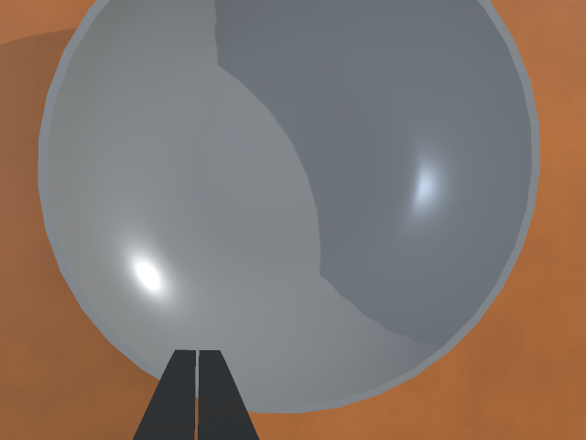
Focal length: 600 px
Along the gripper's pointing direction, how far is the fingertip plane from the bowl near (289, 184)? Answer: 0.106 metres
Along the gripper's pointing direction, how far is the fingertip plane from point (543, 357)? Answer: 0.116 metres
Along the gripper's pointing direction, how far is the fingertip plane from point (70, 7)? Answer: 0.106 metres
How much left-right adjustment before the fingers are lined up with the bowl? Answer: Right 0.037 metres
left/right distance from the fingertips to point (70, 7) Answer: Left 0.048 metres
I'd like to know the vertical offset, gripper frame, from my fingers' line to the bowl. Answer: Up 0.037 metres
